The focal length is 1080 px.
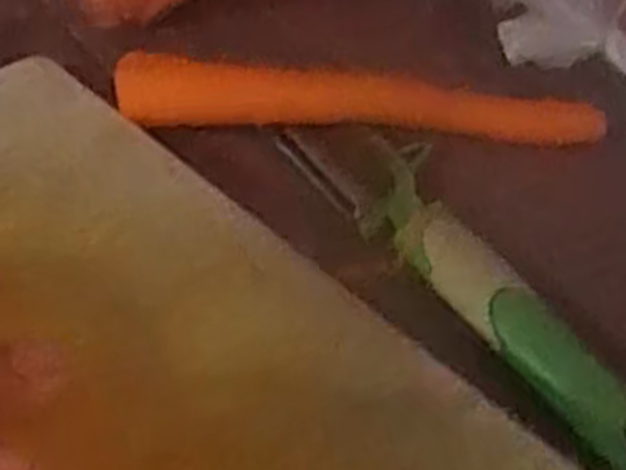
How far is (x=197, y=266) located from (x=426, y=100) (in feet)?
0.295

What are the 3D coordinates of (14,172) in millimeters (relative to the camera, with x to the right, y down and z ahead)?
(-83, -17, 306)

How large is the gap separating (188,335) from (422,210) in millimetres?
82

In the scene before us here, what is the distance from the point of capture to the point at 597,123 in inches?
12.60

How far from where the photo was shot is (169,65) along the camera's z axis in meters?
0.326

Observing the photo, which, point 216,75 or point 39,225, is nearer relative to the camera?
point 39,225

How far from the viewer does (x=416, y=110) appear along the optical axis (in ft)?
1.056

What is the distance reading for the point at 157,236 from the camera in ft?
0.945

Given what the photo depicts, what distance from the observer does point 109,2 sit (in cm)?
35.4

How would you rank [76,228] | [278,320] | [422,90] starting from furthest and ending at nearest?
[422,90], [76,228], [278,320]

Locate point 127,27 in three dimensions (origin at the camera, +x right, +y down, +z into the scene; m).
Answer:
(-0.061, -0.069, 0.359)

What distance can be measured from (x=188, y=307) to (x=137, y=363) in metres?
0.021

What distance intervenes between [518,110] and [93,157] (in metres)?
0.125

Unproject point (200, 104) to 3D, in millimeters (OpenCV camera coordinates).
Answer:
(-34, -39, 325)

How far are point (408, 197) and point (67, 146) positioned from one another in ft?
0.325

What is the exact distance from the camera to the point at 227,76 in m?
0.322

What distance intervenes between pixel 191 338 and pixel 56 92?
4.42 inches

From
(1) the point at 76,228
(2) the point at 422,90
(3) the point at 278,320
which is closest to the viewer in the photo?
(3) the point at 278,320

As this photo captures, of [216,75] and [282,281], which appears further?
[216,75]

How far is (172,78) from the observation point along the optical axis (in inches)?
12.77

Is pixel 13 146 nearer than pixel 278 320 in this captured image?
No

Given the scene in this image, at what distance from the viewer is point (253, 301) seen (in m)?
0.269

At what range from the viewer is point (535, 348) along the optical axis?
283 mm
